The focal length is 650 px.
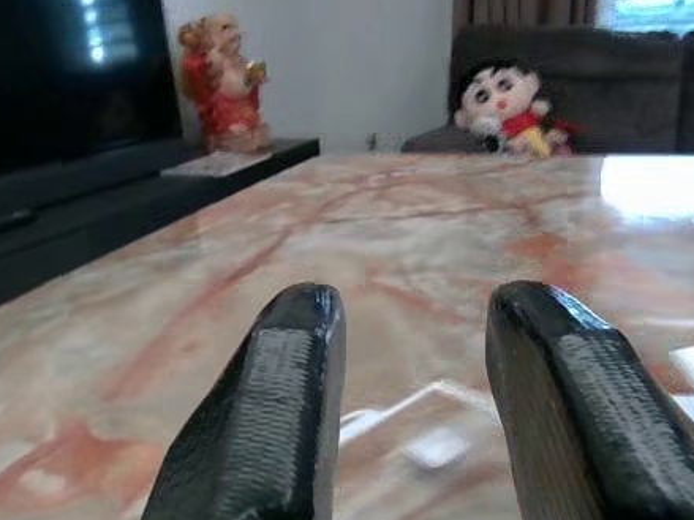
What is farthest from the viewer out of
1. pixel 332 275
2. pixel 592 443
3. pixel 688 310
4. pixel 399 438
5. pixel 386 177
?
pixel 386 177

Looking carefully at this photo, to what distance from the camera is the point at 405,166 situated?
84.2cm

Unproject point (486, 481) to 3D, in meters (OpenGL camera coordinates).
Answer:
(0.055, -0.087, -0.251)

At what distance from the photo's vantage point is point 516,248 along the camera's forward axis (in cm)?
50.6

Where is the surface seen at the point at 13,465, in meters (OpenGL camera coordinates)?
(-0.150, -0.092, -0.291)

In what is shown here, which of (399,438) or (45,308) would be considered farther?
(45,308)

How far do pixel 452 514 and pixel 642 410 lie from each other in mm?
190

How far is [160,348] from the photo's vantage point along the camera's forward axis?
390mm

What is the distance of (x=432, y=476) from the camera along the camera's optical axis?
0.256 m

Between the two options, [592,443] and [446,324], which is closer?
[592,443]

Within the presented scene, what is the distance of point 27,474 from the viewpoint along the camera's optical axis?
0.931 feet

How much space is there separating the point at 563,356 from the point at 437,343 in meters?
0.297

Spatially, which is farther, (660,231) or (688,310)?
(660,231)

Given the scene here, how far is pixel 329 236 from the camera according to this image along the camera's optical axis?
22.62 inches

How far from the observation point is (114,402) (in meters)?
0.337

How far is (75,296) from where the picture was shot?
484 millimetres

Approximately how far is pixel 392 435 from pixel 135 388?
0.149m

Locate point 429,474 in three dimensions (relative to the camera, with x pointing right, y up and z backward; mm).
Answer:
(33, -86, -257)

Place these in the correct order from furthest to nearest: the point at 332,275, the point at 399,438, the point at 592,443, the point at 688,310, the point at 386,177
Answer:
the point at 386,177, the point at 332,275, the point at 688,310, the point at 399,438, the point at 592,443

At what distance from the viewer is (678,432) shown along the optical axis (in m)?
0.060

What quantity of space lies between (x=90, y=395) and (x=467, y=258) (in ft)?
0.931

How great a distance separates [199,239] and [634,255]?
0.377 meters
